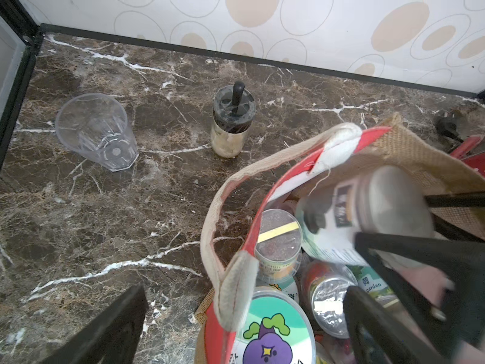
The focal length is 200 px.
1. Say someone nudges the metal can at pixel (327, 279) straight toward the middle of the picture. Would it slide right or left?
left
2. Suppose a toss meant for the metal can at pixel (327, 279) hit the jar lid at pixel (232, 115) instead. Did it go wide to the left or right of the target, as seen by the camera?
left
